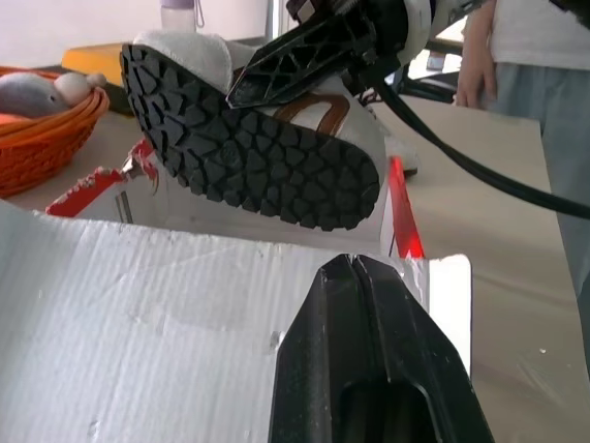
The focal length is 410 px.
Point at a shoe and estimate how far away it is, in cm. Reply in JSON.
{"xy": [303, 163], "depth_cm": 17.6}
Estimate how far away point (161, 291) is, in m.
0.134
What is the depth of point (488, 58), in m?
0.817
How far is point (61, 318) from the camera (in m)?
0.132
